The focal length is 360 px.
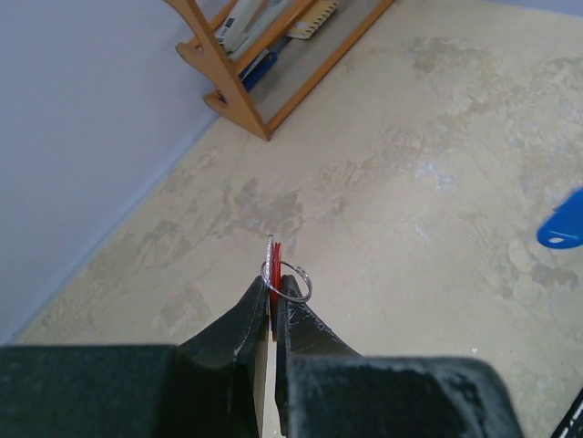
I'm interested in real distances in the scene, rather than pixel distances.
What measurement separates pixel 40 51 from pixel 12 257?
0.354 metres

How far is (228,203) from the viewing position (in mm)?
625

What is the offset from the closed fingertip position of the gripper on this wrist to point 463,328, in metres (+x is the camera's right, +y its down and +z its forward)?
(0.209, 0.103, 0.275)

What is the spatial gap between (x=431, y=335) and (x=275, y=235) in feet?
0.872

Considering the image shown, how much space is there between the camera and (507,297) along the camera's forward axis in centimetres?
42.1

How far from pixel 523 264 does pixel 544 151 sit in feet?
0.546

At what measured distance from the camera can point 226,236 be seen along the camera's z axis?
596mm

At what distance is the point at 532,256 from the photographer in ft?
1.412

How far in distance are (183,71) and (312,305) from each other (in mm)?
497

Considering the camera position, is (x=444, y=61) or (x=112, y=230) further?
(x=112, y=230)

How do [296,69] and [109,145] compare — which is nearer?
[109,145]

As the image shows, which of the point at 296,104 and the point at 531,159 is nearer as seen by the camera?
the point at 531,159

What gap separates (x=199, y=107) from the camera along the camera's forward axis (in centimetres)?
72.7

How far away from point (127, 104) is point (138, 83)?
0.137ft

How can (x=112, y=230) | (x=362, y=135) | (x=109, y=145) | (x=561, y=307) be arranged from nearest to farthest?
1. (x=561, y=307)
2. (x=362, y=135)
3. (x=109, y=145)
4. (x=112, y=230)

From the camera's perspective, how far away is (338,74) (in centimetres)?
67.0

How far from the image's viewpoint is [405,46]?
64.2cm

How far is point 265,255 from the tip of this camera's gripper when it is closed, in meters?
0.410

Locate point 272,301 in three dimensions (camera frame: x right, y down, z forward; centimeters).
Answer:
(-0.8, 2.7, 12.0)

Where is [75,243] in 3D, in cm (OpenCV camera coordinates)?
(-43.1, 4.1, 68.5)

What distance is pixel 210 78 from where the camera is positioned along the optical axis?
583mm

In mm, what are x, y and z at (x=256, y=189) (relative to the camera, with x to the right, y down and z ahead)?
(-69, -57, 617)

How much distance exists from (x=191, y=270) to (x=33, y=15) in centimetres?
42.3

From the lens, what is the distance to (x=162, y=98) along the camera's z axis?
66.5 centimetres

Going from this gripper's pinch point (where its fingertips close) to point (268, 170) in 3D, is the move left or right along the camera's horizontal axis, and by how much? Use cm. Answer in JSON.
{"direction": "left", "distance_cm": 4.1}

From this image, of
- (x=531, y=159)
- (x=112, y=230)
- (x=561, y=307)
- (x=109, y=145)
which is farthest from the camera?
(x=112, y=230)

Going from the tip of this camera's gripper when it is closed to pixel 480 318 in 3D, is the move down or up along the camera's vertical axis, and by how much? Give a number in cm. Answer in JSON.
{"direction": "down", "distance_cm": 9.0}
